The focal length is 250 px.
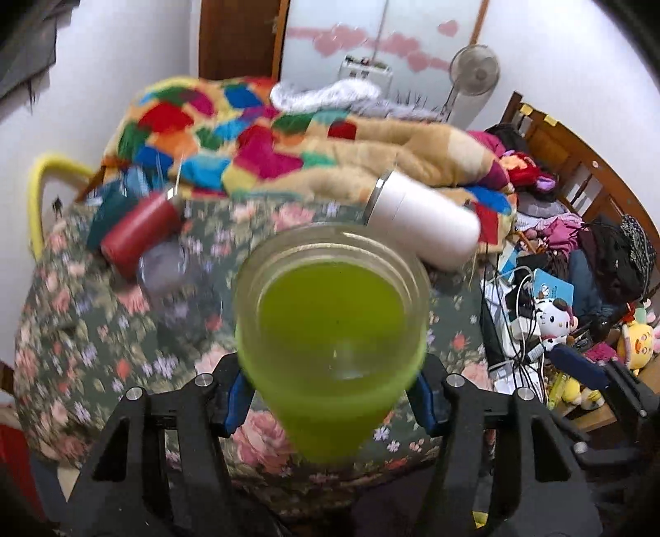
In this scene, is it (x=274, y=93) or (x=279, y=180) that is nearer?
(x=279, y=180)

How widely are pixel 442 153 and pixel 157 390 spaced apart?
740 mm

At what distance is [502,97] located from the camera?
3.815ft

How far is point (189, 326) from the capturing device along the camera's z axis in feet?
0.690

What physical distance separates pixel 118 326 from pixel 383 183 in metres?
0.355

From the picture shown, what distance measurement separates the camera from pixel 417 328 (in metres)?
0.080

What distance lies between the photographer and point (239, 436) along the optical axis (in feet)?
0.591

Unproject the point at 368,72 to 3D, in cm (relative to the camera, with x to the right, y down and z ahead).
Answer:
(25.4, -130.3, 133.5)

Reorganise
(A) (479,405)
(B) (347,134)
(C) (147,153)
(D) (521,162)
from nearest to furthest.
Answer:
(A) (479,405) → (C) (147,153) → (B) (347,134) → (D) (521,162)

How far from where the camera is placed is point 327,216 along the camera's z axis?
34.5 cm

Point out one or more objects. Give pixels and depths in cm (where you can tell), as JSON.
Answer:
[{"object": "red bottle", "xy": [140, 231], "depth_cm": 23.6}, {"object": "green cup", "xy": [331, 312], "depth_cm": 8.4}, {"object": "floral cloth", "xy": [81, 329]}]

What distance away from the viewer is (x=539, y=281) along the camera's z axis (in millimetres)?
562

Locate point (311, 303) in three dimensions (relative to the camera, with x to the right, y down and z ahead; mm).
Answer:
(-6, 12, 84)

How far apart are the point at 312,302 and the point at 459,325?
10.29 inches

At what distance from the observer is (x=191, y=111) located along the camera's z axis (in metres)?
0.580

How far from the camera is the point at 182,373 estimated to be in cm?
20.3

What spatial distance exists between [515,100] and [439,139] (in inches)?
44.73

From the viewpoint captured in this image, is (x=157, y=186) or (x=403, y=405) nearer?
(x=403, y=405)
